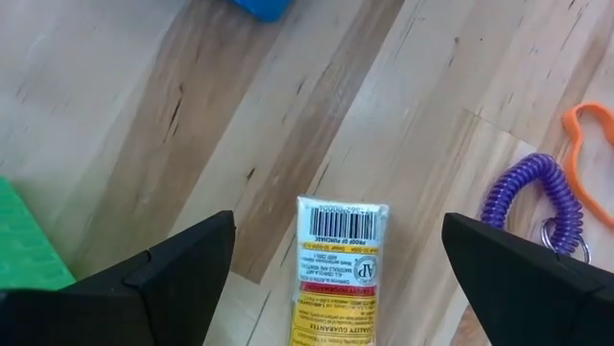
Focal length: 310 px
- move to the purple coil in tool frame: right by 92 mm / up by 12 mm / forward by 34 mm
- forward end effector travel left to the yellow pack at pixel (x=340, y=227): 9 mm
- the yellow pack offset from gripper (L/R): right by 2 mm
